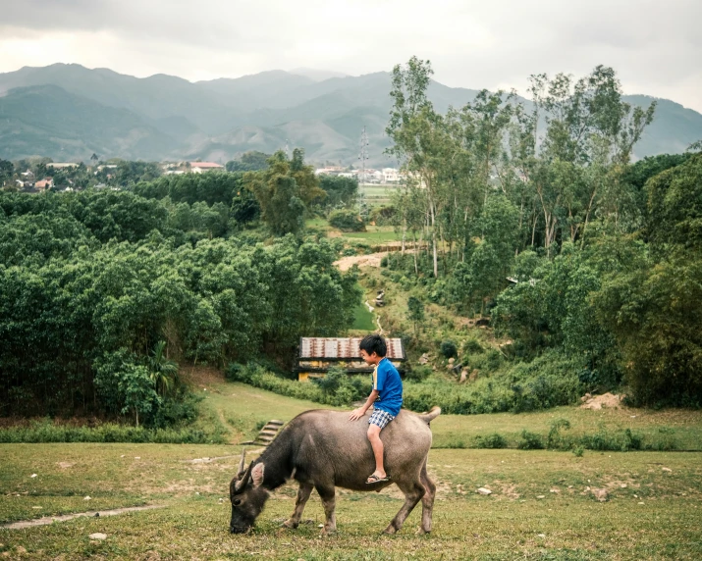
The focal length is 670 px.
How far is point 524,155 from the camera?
55.0 metres

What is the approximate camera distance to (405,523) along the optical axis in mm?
10867

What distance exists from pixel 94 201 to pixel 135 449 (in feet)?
130

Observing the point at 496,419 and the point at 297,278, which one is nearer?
the point at 496,419

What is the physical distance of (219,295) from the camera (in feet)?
109

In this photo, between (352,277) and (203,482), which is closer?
(203,482)

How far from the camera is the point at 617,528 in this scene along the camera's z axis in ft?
35.5

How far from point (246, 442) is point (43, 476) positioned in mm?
8362

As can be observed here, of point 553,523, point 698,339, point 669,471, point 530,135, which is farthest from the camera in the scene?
point 530,135

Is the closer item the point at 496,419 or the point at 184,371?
the point at 496,419

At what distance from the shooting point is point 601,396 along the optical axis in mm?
27344

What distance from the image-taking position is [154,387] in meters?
26.2

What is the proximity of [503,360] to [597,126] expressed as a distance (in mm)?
30550

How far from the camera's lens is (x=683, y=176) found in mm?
31797

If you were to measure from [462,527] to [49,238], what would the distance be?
35.3 meters

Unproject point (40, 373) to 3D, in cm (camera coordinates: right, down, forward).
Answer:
(-1177, 352, 2553)

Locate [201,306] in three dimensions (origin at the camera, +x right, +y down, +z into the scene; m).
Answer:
(-6.62, 1.15, 29.84)

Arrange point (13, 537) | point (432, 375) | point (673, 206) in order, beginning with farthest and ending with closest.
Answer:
1. point (432, 375)
2. point (673, 206)
3. point (13, 537)

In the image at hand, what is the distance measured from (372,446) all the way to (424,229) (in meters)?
51.8

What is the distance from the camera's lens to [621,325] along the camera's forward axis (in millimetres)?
25703

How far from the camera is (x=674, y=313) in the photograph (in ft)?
79.5

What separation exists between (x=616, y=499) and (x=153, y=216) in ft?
162

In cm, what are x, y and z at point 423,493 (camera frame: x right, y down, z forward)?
(104, 306, 963)
